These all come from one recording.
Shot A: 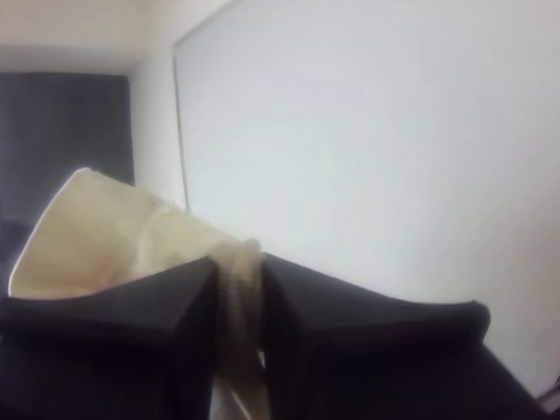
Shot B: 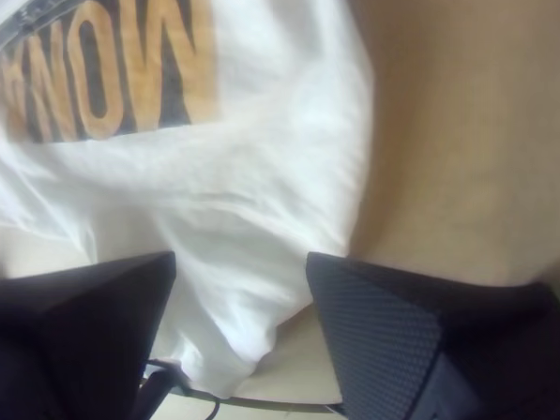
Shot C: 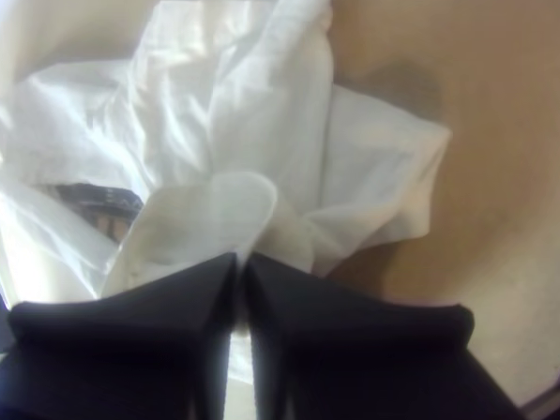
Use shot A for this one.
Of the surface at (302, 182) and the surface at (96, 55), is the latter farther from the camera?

yes

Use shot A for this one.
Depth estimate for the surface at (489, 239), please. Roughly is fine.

56 centimeters

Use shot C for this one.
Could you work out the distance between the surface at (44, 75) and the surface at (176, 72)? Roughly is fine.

24 centimeters

